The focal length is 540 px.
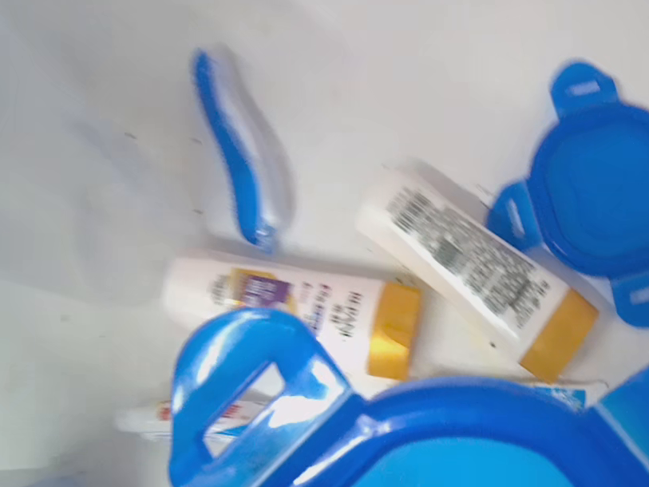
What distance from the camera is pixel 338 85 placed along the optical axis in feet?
1.016

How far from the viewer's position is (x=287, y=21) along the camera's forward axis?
0.329m

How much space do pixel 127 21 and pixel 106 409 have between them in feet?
0.670

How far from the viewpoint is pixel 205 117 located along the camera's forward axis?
1.053 feet

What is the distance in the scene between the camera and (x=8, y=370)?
301 mm

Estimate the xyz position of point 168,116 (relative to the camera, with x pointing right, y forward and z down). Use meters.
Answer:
(-0.079, 0.327, -0.061)

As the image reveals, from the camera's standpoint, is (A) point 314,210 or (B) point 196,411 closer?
(B) point 196,411

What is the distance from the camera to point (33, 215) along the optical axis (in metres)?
0.326

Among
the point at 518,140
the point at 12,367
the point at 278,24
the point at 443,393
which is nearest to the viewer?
the point at 443,393

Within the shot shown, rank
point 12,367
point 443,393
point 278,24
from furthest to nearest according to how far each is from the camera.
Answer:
1. point 278,24
2. point 12,367
3. point 443,393

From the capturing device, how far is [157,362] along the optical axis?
0.284m

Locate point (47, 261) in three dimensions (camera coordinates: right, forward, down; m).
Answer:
(-0.139, 0.315, 0.012)

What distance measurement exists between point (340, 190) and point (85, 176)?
0.457 feet

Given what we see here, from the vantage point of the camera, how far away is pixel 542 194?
0.255 meters

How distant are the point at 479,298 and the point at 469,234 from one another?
1.19 inches

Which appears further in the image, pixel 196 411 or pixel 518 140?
pixel 518 140

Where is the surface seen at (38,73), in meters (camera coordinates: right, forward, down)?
(-0.153, 0.354, -0.084)

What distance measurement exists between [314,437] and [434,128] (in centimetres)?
23.3

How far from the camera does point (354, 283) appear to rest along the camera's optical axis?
0.257 metres

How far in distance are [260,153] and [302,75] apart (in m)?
0.048

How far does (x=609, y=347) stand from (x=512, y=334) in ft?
0.179

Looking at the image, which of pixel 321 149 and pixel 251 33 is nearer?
pixel 321 149

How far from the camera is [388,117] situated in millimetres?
297
